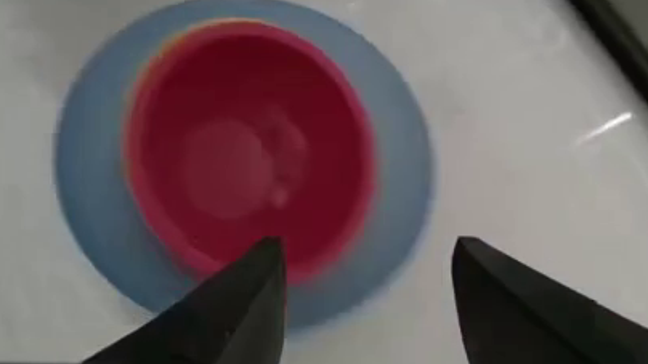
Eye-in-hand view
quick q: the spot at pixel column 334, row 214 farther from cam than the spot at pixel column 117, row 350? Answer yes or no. yes
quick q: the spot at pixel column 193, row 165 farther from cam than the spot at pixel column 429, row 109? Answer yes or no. no
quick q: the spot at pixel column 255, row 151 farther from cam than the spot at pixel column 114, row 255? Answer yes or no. yes
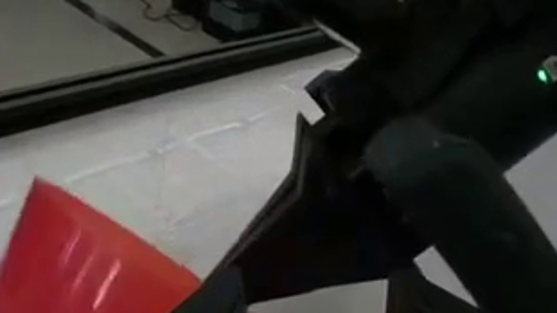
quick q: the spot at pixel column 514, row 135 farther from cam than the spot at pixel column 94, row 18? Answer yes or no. no
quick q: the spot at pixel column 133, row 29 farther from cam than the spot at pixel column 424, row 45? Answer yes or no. yes
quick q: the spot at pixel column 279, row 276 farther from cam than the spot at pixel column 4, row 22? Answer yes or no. no
